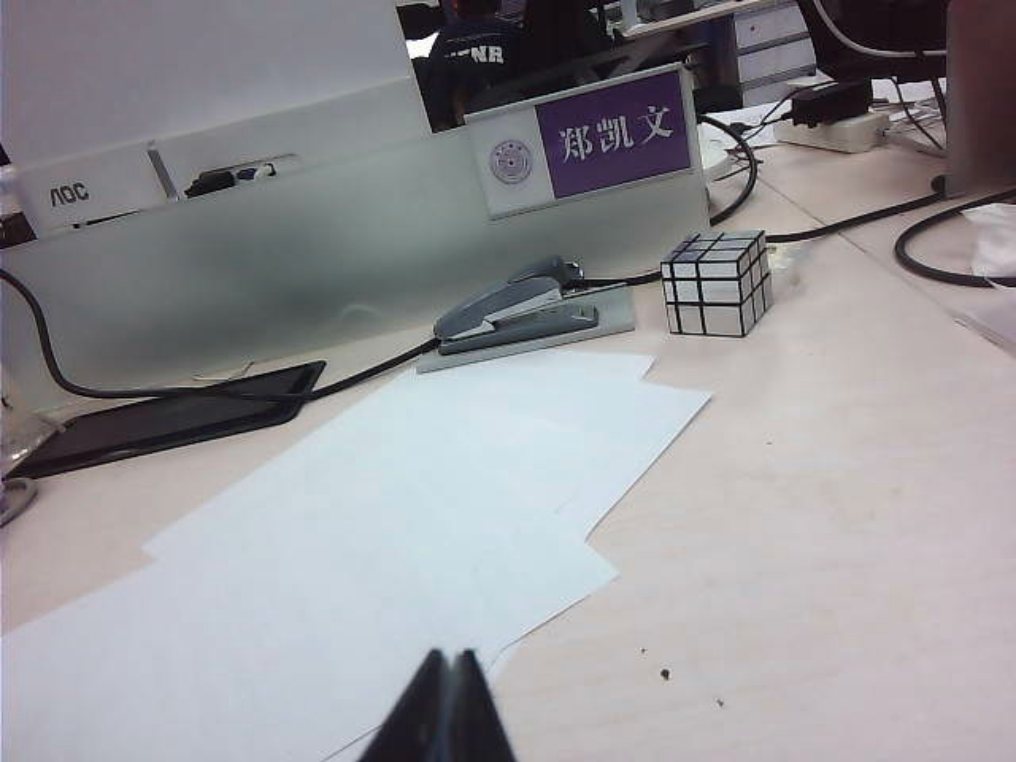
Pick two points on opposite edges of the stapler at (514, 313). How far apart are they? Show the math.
Physical size ≈ 5.1 cm
Endpoints: (508, 278), (519, 340)
Size in pixels = √((519 - 508)² + (340 - 278)²) = 63 px
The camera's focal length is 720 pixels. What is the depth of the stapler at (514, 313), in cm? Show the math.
Distance from the camera = focal length × physical size / size in pixels = 720 × 5.1 / 63 = 58.3 cm
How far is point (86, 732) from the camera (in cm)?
33.0
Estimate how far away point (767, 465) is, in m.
0.377
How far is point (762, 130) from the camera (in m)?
1.025
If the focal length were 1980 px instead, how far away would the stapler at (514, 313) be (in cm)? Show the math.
Distance from the camera = focal length × physical size / size in pixels = 1980 × 5.1 / 63 = 160.3 cm
